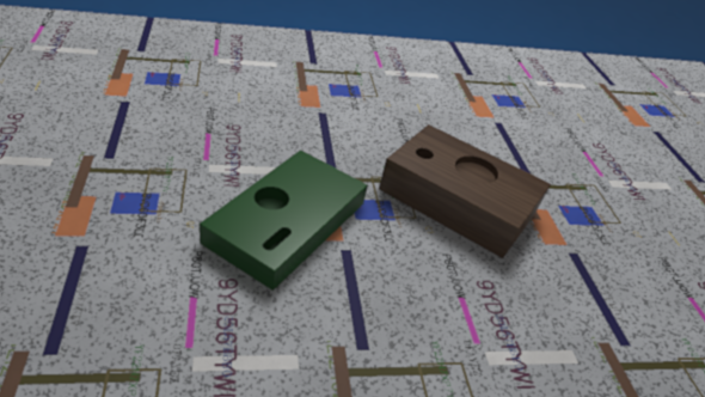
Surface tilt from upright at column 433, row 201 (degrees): 0
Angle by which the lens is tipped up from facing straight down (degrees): 50
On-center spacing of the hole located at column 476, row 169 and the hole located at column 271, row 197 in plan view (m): 0.16
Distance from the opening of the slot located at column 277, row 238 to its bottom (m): 0.01
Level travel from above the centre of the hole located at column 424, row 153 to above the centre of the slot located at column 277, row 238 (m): 0.14
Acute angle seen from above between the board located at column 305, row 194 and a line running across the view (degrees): 58
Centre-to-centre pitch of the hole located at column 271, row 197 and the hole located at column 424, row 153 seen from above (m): 0.13
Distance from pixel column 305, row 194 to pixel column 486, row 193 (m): 0.13
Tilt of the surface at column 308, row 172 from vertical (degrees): 90
